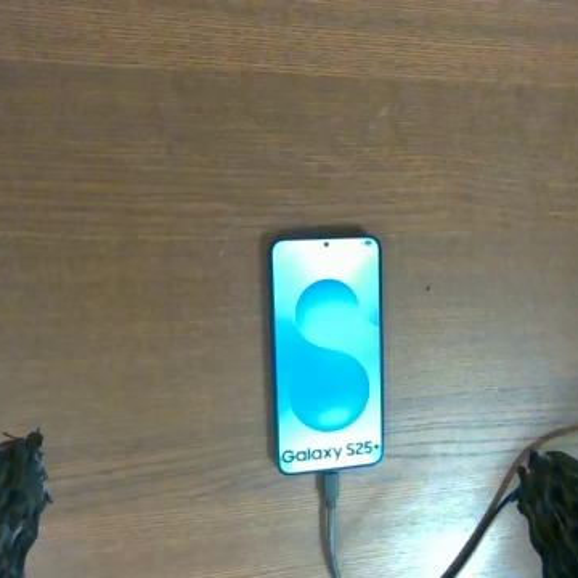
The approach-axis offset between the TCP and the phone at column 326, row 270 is 24.1 centimeters.
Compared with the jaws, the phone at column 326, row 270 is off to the right.
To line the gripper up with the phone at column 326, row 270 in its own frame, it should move 2.2 centimeters to the right and 6.6 centimeters down.
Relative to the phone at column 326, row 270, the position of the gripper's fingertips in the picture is lower.
